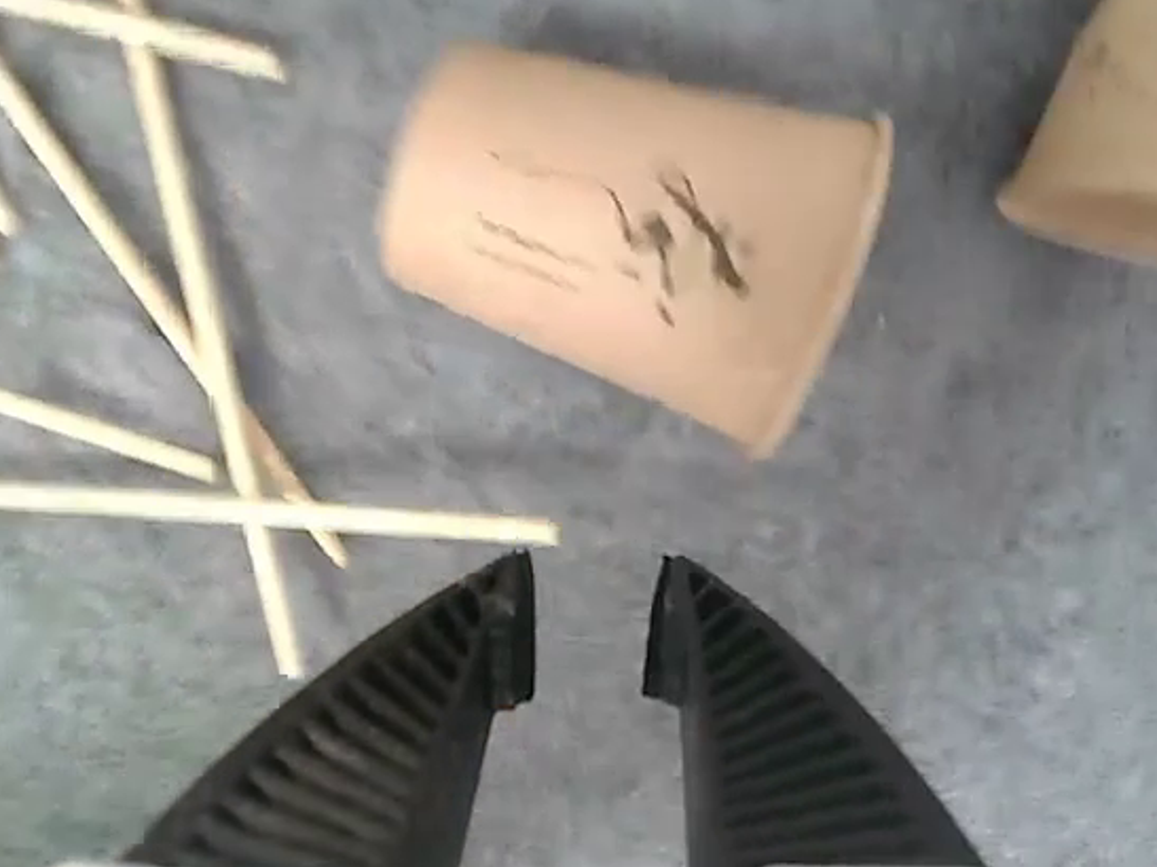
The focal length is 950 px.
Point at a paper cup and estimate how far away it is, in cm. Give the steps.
Pixel: (665, 235)
Edge pixels: (405, 137), (848, 298)
Size in pixels = √((848 − 405)² + (298 − 137)²) = 471 px
True size ≈ 8.4 cm
Depth = focal length × true size / size in pixels = 950 × 8.4 / 471 = 16.9 cm
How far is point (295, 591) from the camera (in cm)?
25.1
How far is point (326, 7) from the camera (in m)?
0.215
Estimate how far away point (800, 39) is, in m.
0.222
